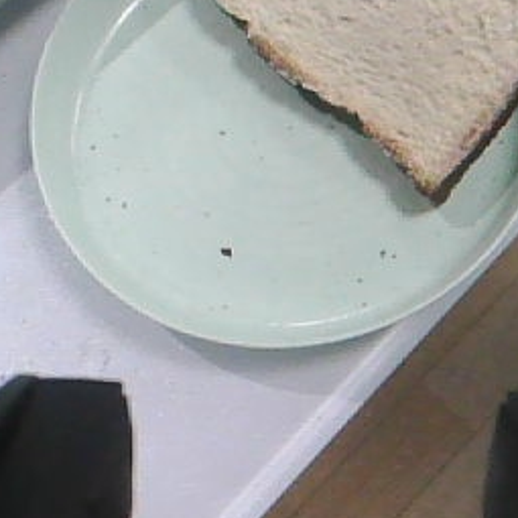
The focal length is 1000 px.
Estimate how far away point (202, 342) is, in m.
0.350
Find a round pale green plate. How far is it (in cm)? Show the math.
Position in the image: (222, 204)
Opposite edges: (48, 41), (475, 265)
Size in pixels = √((475 − 48)² + (265 − 41)²) = 482 px
True size ≈ 17.7 cm
Distance from the camera = focal length × true size ÷ size in pixels = 1000 × 17.7 ÷ 482 = 36.7 cm
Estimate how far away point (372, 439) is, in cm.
105.1
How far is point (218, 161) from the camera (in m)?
0.367
